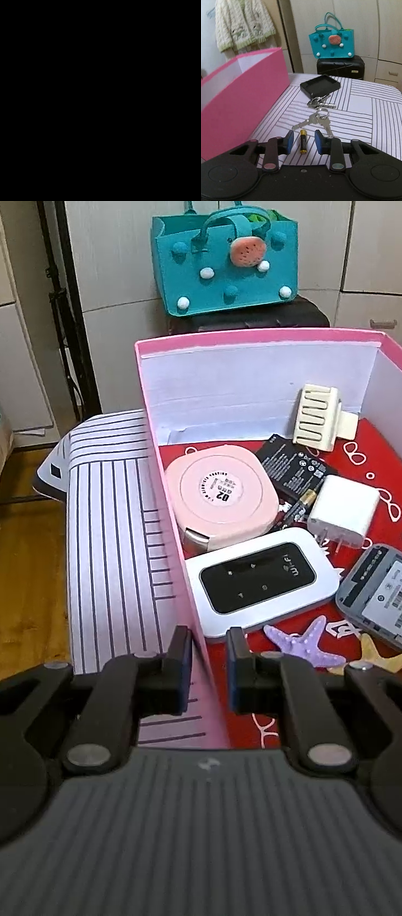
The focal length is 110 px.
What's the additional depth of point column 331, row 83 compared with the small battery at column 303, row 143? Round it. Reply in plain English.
That's about 13 centimetres.
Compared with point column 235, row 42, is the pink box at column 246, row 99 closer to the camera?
yes
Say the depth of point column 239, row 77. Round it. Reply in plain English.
17 centimetres, roughly.
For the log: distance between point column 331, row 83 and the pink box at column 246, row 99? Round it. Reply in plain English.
It comes to 21 centimetres.
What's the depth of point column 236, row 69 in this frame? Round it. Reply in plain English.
About 36 centimetres.
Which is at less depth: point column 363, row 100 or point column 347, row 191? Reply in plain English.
Pretty sure it's point column 347, row 191.
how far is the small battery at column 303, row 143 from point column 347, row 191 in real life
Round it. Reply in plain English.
The distance is about 14 centimetres.
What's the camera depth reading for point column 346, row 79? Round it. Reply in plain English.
32 centimetres or so.
